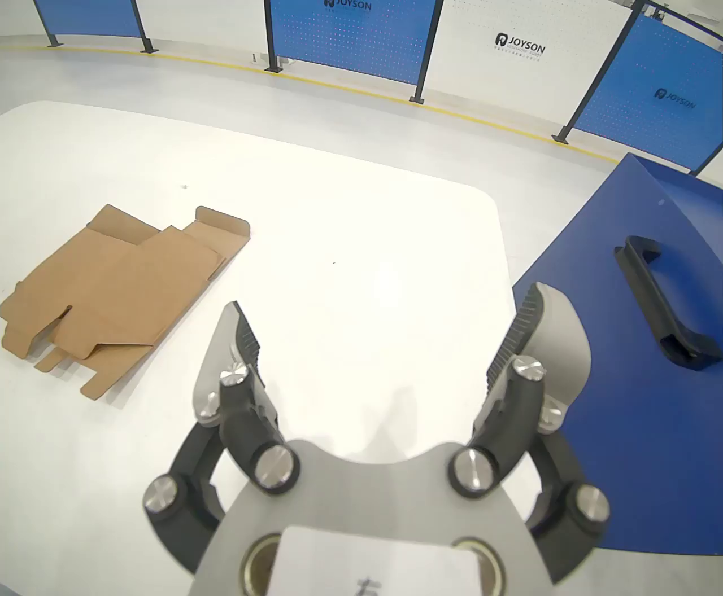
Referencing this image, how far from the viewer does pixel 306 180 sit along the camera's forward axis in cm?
43.0

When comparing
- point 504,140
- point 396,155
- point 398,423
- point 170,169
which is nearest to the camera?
point 398,423

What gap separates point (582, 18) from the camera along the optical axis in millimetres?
1961

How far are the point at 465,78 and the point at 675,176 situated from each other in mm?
2864

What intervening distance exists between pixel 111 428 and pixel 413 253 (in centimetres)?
35.5

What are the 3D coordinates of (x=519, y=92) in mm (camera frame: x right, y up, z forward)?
(1350, 1785, 2498)

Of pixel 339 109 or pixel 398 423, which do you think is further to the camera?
pixel 339 109

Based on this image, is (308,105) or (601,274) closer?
(601,274)

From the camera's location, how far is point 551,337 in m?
0.083

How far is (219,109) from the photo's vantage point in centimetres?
207.6

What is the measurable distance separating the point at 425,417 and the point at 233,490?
163 millimetres

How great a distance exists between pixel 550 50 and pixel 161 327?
3.251 metres

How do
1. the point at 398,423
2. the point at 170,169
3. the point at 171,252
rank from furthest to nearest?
1. the point at 170,169
2. the point at 171,252
3. the point at 398,423

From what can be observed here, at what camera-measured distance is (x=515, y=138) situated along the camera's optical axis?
100.86 inches

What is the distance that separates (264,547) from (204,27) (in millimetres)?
4019

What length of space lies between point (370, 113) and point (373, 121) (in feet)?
0.589

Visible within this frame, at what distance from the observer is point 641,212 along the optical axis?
0.292 metres

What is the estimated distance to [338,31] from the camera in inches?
94.75

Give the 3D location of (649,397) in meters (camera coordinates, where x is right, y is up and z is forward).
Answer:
(0.235, -0.100, 0.222)

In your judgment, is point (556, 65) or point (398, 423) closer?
point (398, 423)

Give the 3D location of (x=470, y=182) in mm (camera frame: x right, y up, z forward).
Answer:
(689, 719, 1952)

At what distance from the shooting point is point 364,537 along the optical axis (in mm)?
46

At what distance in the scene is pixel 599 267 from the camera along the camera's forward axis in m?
0.318
